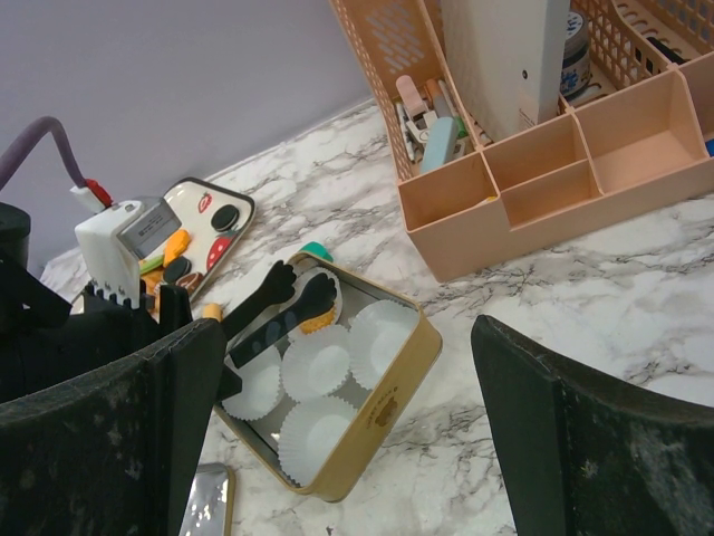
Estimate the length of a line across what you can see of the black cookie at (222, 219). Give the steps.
True size ≈ 4.7 cm
Edge pixels: (214, 228), (236, 206)
Size in pixels = √((236 − 214)² + (228 − 206)²) = 31 px
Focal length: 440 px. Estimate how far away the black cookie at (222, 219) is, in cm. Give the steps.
Distance = focal length × true size / size in pixels = 440 × 4.7 / 31 = 66.7 cm
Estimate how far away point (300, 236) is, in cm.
57.9
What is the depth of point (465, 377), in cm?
38.0
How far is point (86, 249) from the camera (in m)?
0.292
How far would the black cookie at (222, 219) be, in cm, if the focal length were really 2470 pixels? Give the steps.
Distance = focal length × true size / size in pixels = 2470 × 4.7 / 31 = 374.5 cm
